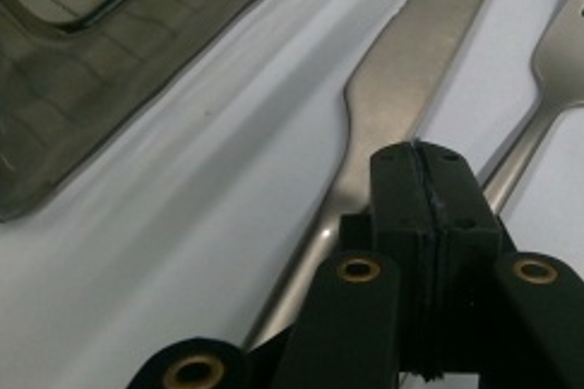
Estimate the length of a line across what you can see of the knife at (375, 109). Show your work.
Physical span ≈ 1.9 cm
Endpoints: (345, 93), (413, 129)
Span in the image = √((413 − 345)² + (129 − 93)²) = 77 px
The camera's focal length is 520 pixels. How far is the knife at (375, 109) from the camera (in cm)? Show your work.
Distance from the camera = focal length × physical span ÷ span in the image = 520 × 1.9 ÷ 77 = 12.8 cm
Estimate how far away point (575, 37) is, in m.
0.142
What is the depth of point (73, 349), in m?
0.109
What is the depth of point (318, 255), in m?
0.114
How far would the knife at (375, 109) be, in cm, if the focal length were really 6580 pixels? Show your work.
Distance from the camera = focal length × physical span ÷ span in the image = 6580 × 1.9 ÷ 77 = 162.4 cm
